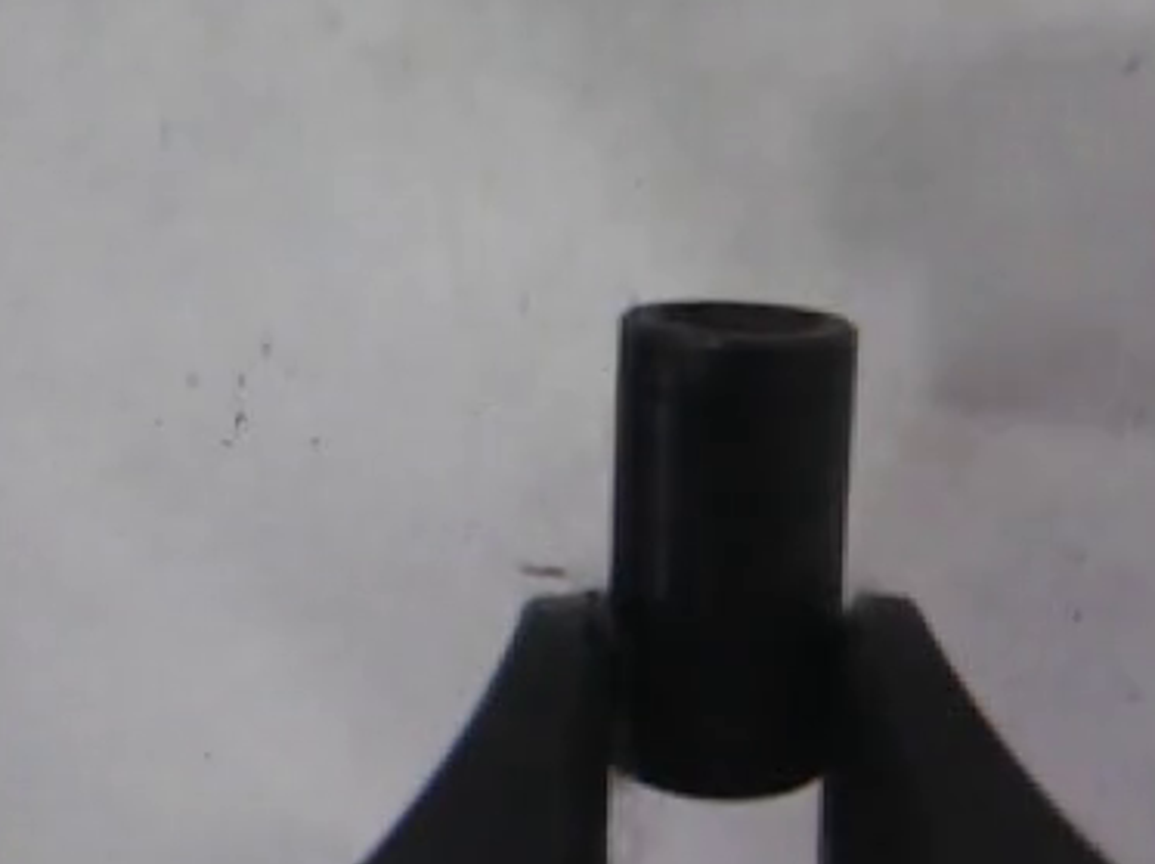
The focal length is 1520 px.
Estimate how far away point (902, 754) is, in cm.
9.3
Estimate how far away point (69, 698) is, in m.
0.23
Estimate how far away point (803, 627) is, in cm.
11.0
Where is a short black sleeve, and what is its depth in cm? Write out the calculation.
Pixel: (738, 512)
Endpoints: (719, 798), (739, 303)
Apparent size = √((739 − 719)² + (798 − 303)²) = 495 px
True size ≈ 3.6 cm
Distance = focal length × true size / apparent size = 1520 × 3.6 / 495 = 11.1 cm
